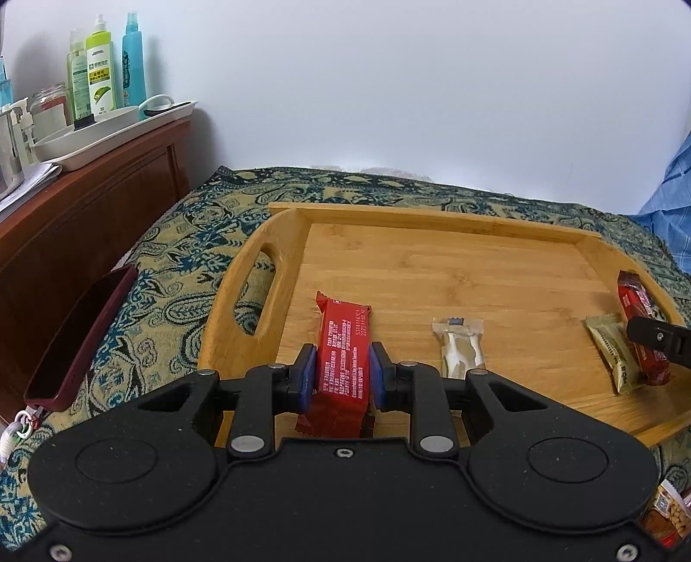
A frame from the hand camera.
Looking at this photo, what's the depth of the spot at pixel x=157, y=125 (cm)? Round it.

Roughly 38 cm.

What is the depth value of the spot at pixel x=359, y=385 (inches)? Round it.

I'd estimate 5 in.

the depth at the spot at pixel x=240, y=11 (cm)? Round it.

That's 38 cm.

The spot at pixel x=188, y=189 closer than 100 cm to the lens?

Yes

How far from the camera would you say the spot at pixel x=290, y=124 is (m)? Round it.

The depth is 0.50 m.

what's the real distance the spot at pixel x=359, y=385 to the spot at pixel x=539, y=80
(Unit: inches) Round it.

It comes to 22 in.

